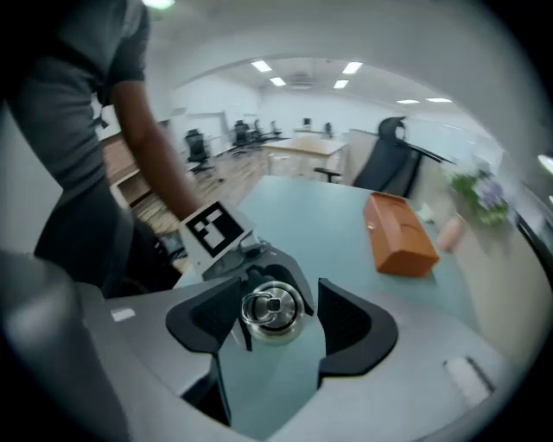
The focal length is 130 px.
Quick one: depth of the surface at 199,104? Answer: 252.5 cm
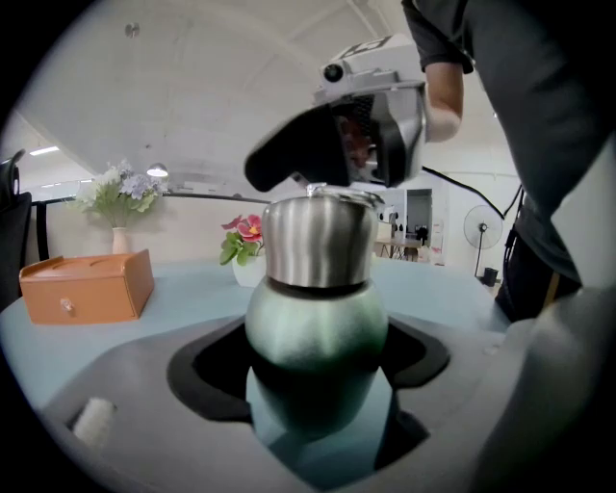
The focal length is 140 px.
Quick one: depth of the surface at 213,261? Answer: 47.4 cm
